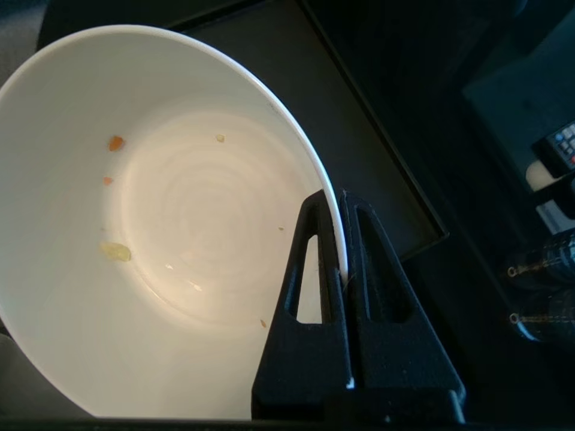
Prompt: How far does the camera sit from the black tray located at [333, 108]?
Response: Close to 17.3 in.

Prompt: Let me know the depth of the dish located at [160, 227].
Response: Its depth is about 6.6 in.

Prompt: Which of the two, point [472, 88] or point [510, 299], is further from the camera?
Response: Point [472, 88], by depth.

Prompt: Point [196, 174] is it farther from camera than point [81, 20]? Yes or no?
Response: no

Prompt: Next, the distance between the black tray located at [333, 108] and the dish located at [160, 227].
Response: roughly 12.5 in

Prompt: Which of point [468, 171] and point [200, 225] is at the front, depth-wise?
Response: I'd say point [200, 225].

